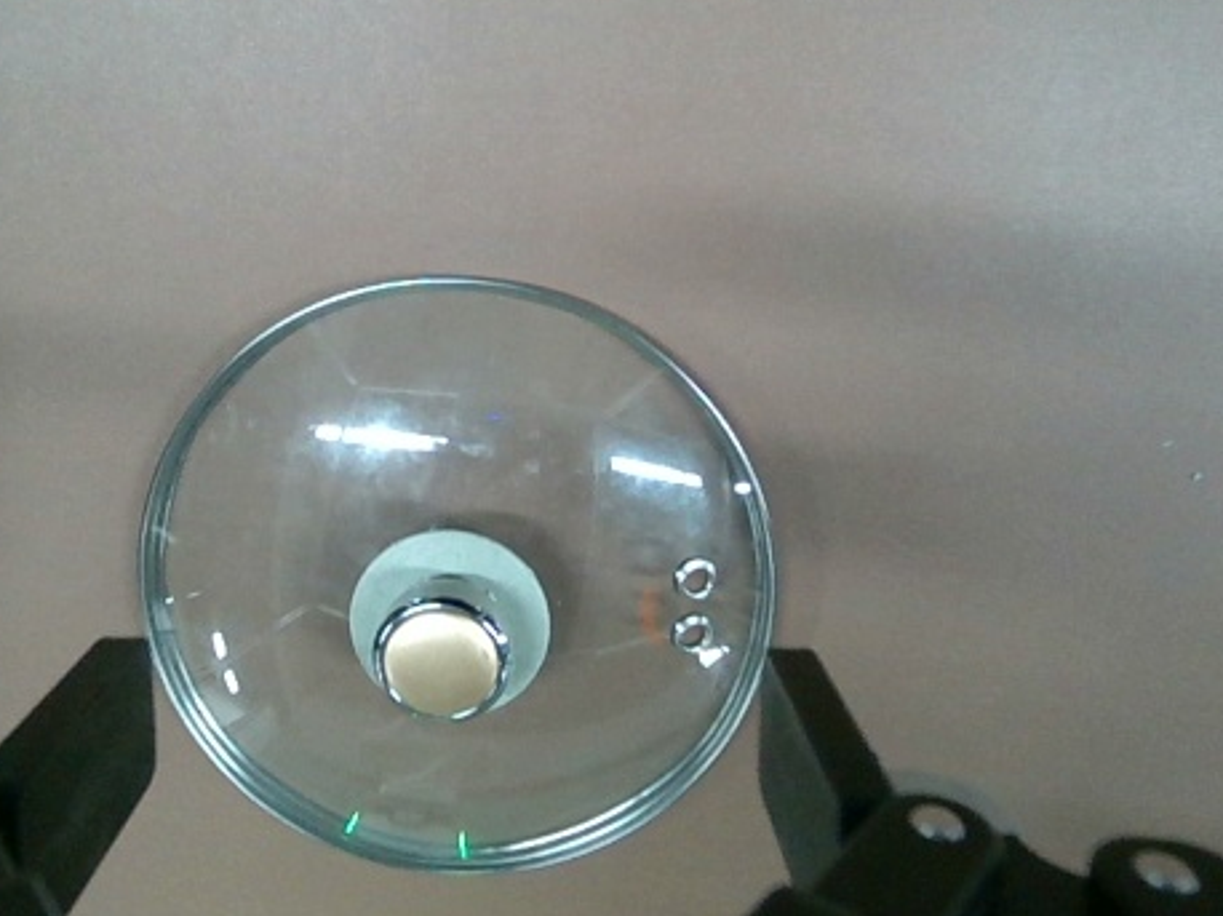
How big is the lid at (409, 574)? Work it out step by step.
Real span ≈ 24.4 cm
Opposite edges: (140, 574), (778, 574)
Span in pixels = 778 - 140 = 638 px
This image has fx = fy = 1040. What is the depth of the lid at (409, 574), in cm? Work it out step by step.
Distance = focal length × real span / span in pixels = 1040 × 24.4 / 638 = 39.8 cm
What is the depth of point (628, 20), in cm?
35.7
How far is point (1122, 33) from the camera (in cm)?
35.3
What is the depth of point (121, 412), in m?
0.390
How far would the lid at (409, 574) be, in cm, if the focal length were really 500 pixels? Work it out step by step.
Distance = focal length × real span / span in pixels = 500 × 24.4 / 638 = 19.1 cm
